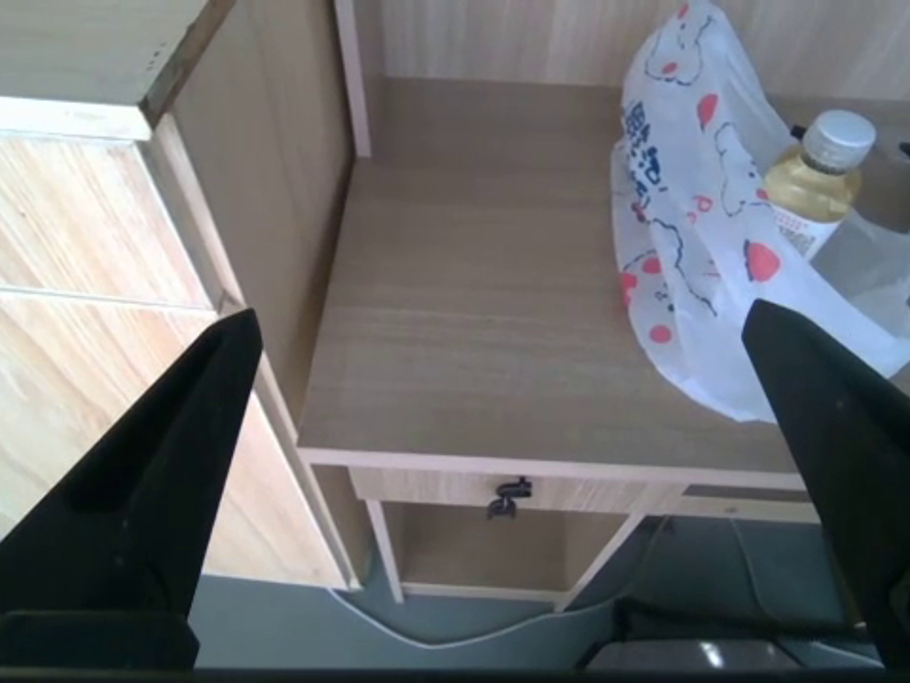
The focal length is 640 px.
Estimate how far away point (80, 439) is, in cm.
62.2
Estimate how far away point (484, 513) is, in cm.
107.3
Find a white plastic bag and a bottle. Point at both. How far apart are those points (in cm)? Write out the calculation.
White plastic bag: at (709, 258), depth ~ 46.2 cm
Bottle: at (814, 179), depth ~ 43.5 cm
Difference across the image ~ 8.0 cm
Depth difference = 46.2 - 43.5 = 2.7 cm
Straight-line distance = sqrt(difference across the image**2 + depth difference**2) = sqrt(8.0**2 + 2.7**2) = 8.4 cm
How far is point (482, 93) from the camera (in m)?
0.72
